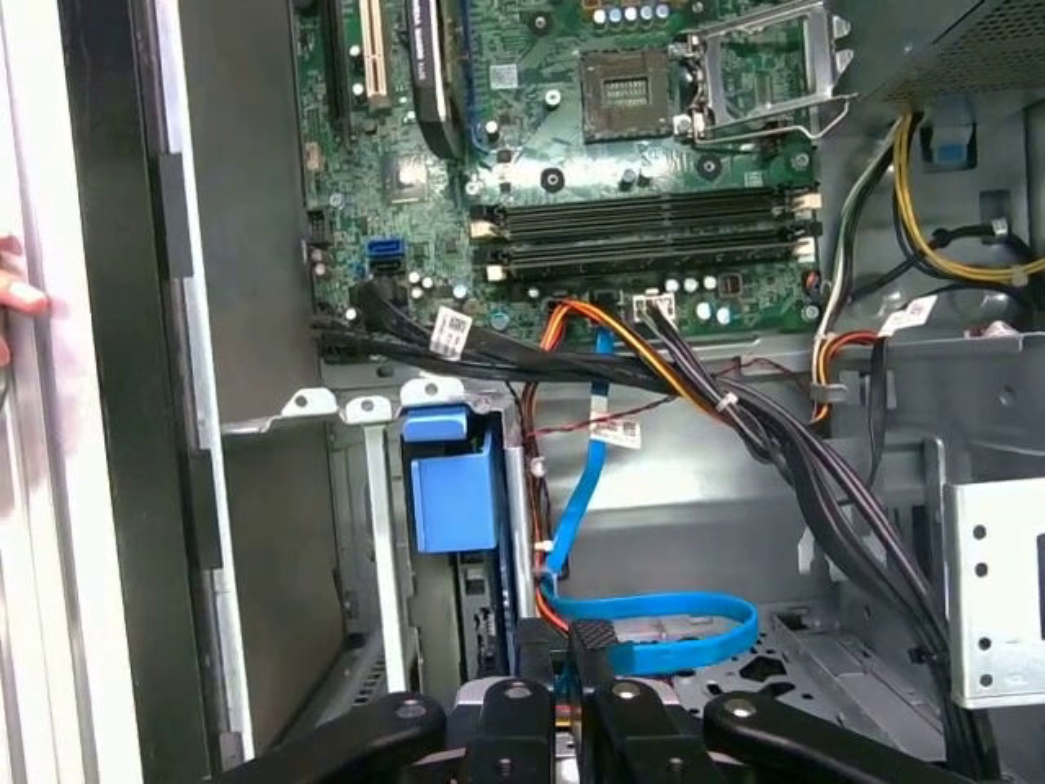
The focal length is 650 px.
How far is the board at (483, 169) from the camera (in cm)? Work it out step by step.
Physical size: about 24.6 cm
Endpoints: (304, 171), (813, 166)
Size in the image = sqrt((813 - 304)^2 + (171 - 166)^2) = 509 px
Distance from the camera = focal length * physical size / size in the image = 650 * 24.6 / 509 = 31.4 cm
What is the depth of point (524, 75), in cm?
31.0
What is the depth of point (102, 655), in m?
0.35
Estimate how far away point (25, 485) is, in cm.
34.6
